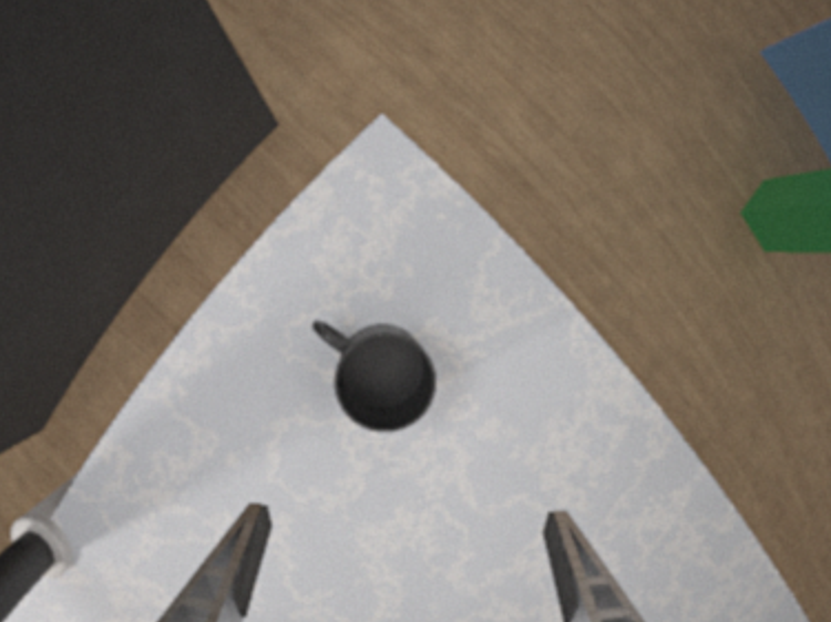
I want to know the distance between the gripper fingertips and the spot at pixel <382, 423>. I need it in centimeters. A rough figure will do.
about 29 cm
Please report the left/right offset of the spot at pixel <526, 523> from the gripper. I need it in centimeters. A rough figure will do.
right by 13 cm
Is the target, the mug at <380, 375>, left or right of where the fingers are?
left
what's the side-to-side gap from the fingers to the spot at pixel <249, 496>
I need it in centimeters. A rough figure will do.
left by 18 cm
What's the depth to the mug at <380, 375> (centimeters)? A rough figure will do.
about 48 cm
What is the remaining forward travel for the fingers to reach the spot at pixel <526, 523> (centimeters)? A rough figure will do.
about 28 cm
